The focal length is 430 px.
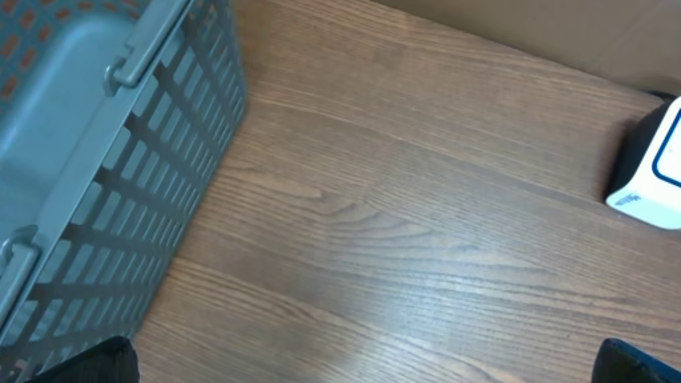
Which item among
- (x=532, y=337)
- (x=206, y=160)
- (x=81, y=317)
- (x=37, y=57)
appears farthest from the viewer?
(x=37, y=57)

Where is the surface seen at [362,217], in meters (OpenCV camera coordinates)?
(0.025, 0.029, 0.484)

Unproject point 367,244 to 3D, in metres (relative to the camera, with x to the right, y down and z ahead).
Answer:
(0.031, 0.058, 0.477)

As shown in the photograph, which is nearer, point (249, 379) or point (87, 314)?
point (87, 314)

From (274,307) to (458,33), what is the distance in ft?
1.299

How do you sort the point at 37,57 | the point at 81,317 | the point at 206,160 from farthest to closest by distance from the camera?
1. the point at 37,57
2. the point at 206,160
3. the point at 81,317

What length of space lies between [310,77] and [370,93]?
0.244 feet

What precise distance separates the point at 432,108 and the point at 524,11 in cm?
14.5

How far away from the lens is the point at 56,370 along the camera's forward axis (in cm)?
7.5

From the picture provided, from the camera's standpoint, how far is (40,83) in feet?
1.667

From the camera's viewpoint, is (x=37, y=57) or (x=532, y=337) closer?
(x=532, y=337)

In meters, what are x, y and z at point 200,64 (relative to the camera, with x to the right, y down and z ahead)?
(-0.102, -0.092, 0.322)

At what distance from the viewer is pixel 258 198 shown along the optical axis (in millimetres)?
490

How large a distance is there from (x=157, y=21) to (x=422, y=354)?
385 millimetres

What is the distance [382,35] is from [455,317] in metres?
0.347

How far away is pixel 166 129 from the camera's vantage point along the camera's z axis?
310mm

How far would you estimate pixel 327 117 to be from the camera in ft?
1.685

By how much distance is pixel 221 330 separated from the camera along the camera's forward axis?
1.494 feet

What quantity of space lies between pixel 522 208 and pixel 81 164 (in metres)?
0.432

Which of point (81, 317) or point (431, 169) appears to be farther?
point (431, 169)

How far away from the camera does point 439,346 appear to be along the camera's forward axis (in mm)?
450

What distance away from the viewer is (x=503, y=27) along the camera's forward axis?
51.7 cm

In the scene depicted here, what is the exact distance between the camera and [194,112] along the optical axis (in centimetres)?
34.4
